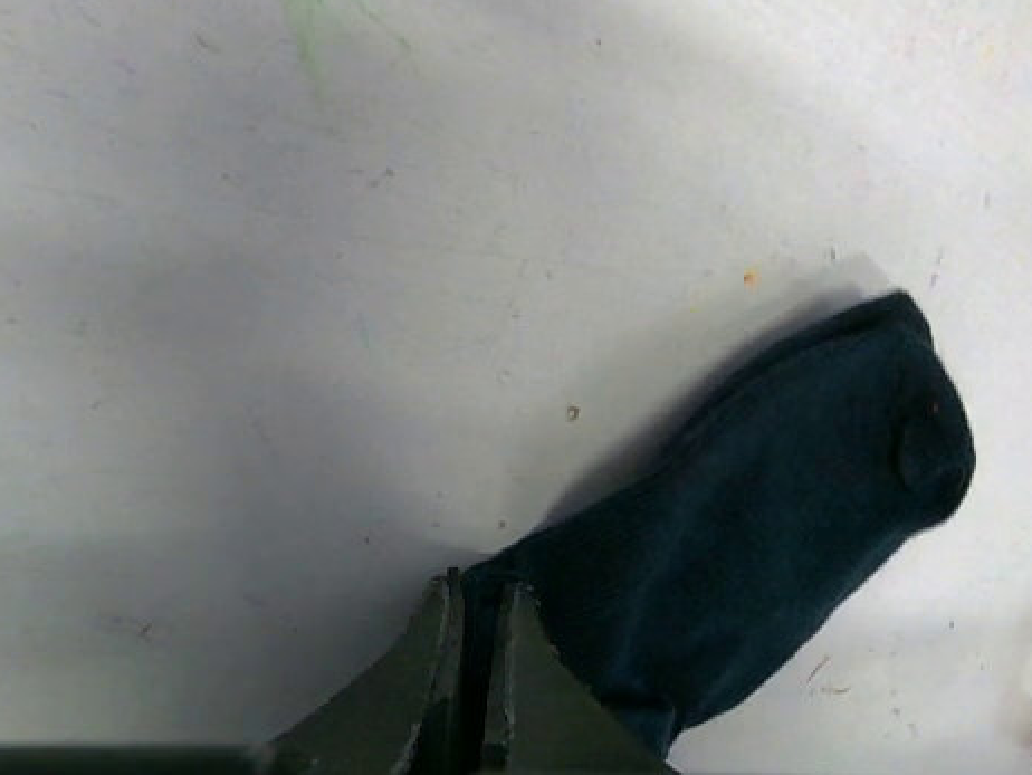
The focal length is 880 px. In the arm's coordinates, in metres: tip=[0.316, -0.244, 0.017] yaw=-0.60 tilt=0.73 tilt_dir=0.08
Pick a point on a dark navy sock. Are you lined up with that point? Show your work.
Dark navy sock: at (776, 514)
Going straight down, the gripper lands at: (468, 581)
Offset right in the picture ≈ 0.063 m
Offset up in the picture ≈ 0.002 m
Picture right, in the arm's axes = (cos(yaw), sin(yaw)) = (cos(-0.60), sin(-0.60)) = (0.825, -0.565)
Picture up, in the arm's axes = (-sin(yaw), cos(yaw)) = (0.565, 0.825)
Move = offset right · picture right + offset up · picture up = 0.063 · (0.825, -0.565) + 0.002 · (0.565, 0.825) = (0.053, -0.034) m
New position = tip + move = (0.316, -0.244) + (0.053, -0.034) = (0.369, -0.278) m
Distance to move = √(0.053² + (-0.034)²) = 0.063 m
Lined up (within 0.02 m)? 0.063 ≥ 0.02, so no
